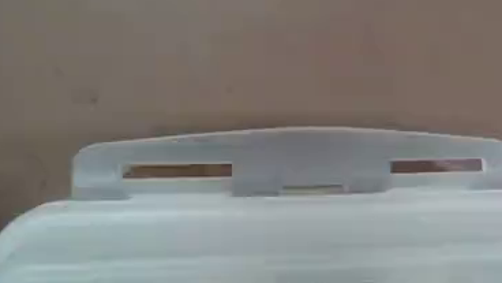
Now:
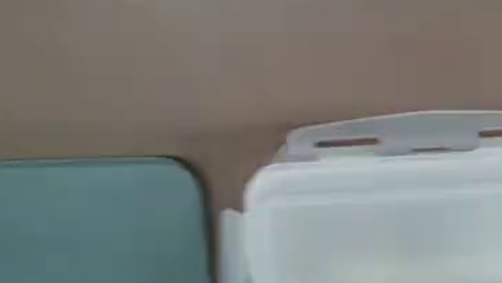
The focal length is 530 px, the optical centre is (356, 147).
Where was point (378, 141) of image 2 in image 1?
[232, 170]
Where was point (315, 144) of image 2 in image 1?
[125, 170]
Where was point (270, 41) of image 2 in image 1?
[100, 12]
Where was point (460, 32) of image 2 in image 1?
[376, 23]
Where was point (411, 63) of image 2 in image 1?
[306, 61]
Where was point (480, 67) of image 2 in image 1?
[401, 74]
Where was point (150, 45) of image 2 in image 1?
out of view
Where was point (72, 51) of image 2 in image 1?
out of view
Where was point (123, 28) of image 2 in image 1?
out of view
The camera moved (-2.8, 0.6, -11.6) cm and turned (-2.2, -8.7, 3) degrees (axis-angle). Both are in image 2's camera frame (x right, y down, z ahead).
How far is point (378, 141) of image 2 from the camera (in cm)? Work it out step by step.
Match in image 1: (232, 170)
Lens distortion: small
Without the rotation = (232, 170) rotated by (2.2, 8.7, -3) degrees = (315, 154)
Disparity in x = 315 - 378 = -63 px
Pixels from centre = 315 - 356 = -41 px
Depth = (focal length * move right - pixels from centre * move ahead) / disparity = (530 * (-2.8) - (-41) * (-11.6)) / (-63) = (-1484 - 475.6) / (-63) = -1959.6 / (-63) = 31.1 cm
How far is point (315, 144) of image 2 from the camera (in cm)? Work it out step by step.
Match in image 1: (125, 170)
Lens distortion: small
Without the rotation = (125, 170) rotated by (2.2, 8.7, -3) degrees = (217, 158)
Disparity in x = 217 - 315 = -98 px
Pixels from centre = 217 - 356 = -139 px
Depth = (focal length * move right - pixels from centre * move ahead) / disparity = (530 * (-2.8) - (-139) * (-11.6)) / (-98) = (-1484 - 1612.4) / (-98) = -3096.4 / (-98) = 31.6 cm
